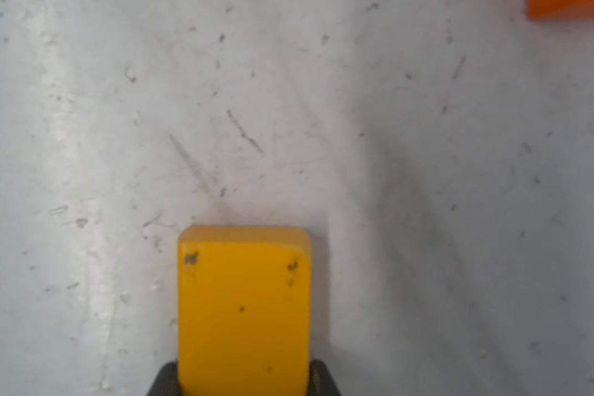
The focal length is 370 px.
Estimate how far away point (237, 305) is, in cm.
8.0
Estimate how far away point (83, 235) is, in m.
0.093
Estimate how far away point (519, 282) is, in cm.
9.6
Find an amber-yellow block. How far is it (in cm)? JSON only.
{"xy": [244, 269], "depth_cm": 7.9}
